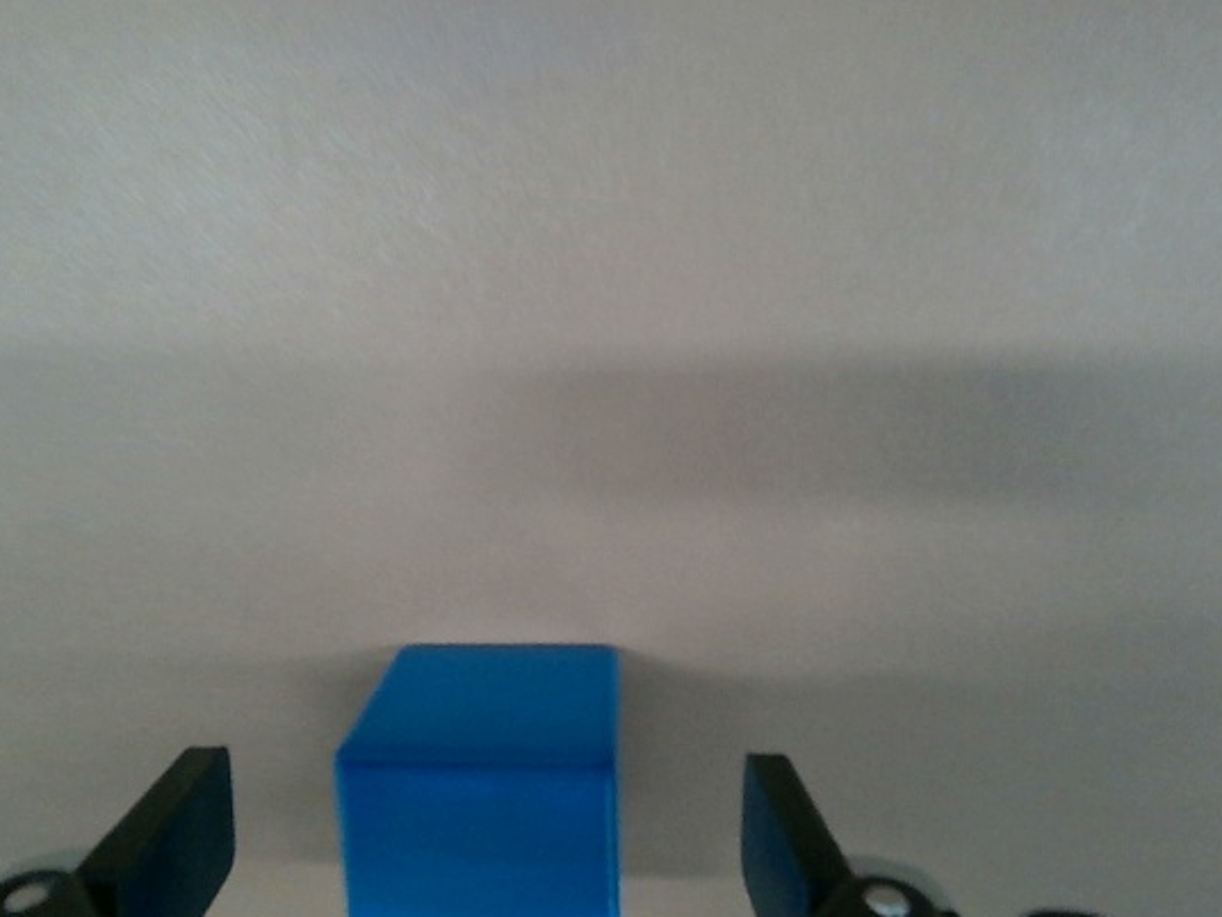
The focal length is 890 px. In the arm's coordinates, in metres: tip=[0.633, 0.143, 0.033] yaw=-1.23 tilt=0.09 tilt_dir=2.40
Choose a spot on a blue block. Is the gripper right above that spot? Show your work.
Blue block: at (484, 813)
Where the gripper would land: (497, 776)
Gap right in the image ≈ 0.001 m
Gap up in the image ≈ 0.003 m
Image right, in the arm's axes = (cos(yaw), sin(yaw)) = (cos(-1.23), sin(-1.23)) = (0.334, -0.942)
Image up, in the arm's axes = (-sin(yaw), cos(yaw)) = (0.942, 0.334)
Move = gap right * image right + gap up * image up = 0.001 * (0.334, -0.942) + 0.003 * (0.942, 0.334) = (0.003, 0.000) m
Goal = tip + move = (0.633, 0.143) + (0.003, 0.000) = (0.636, 0.143) m
Length of the move = sqrt(0.003^2 + 0.000^2) = 0.003 m
Lined up (within 0.02 m)? 0.003 < 0.02, so yes
